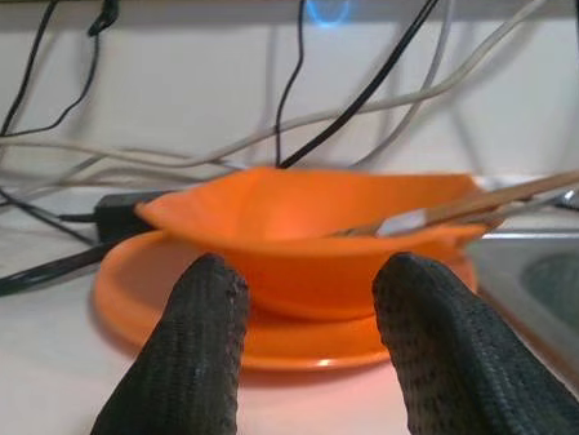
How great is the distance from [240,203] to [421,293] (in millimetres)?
274

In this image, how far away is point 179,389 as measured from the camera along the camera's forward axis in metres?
0.06

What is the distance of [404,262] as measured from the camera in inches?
3.74

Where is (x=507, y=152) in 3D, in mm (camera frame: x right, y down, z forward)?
(205, -60, 500)

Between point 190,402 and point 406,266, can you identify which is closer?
point 190,402

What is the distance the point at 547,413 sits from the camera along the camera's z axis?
2.35 inches

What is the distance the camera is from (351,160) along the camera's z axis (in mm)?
495

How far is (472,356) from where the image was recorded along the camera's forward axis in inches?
2.65

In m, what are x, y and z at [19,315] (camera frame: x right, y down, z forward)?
(-0.155, 0.056, 0.290)

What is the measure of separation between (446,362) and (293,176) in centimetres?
31.1

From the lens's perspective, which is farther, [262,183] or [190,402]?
[262,183]

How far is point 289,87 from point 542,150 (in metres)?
0.24

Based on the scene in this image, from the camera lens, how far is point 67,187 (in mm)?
482

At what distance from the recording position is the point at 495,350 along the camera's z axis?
0.223ft

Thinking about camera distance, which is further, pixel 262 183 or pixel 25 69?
pixel 25 69

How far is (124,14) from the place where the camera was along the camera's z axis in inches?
18.01

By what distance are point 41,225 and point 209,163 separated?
0.520ft
